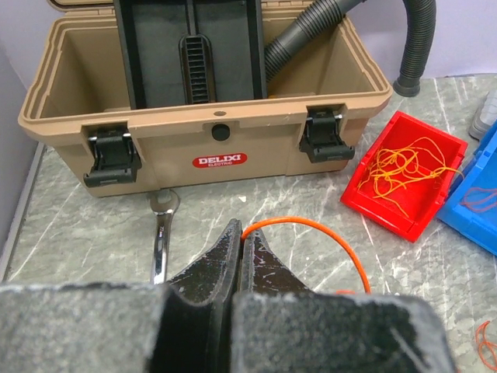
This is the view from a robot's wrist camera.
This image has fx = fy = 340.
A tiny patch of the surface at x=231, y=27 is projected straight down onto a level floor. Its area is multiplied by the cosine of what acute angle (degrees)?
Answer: 53
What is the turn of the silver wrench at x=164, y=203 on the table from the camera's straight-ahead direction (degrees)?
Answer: 10
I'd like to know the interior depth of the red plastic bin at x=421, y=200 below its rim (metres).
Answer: 0.074
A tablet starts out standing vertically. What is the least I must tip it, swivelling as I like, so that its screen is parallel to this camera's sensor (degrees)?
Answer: 54
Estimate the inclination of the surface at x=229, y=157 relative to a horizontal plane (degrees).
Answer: 85
